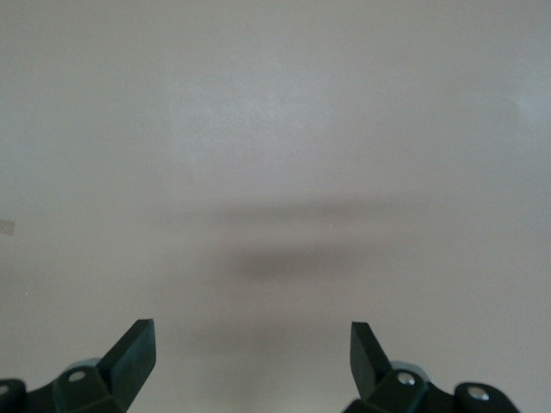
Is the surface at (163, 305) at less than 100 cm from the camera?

yes

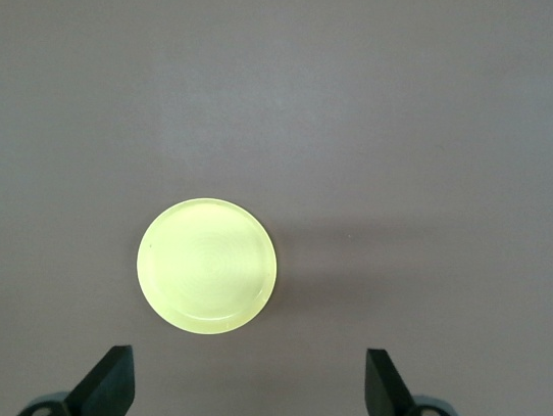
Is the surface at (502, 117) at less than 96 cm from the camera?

yes

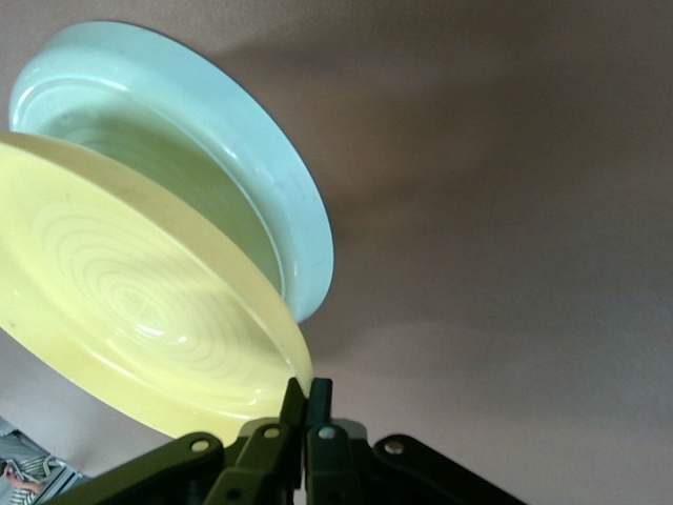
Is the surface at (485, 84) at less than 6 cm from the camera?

no

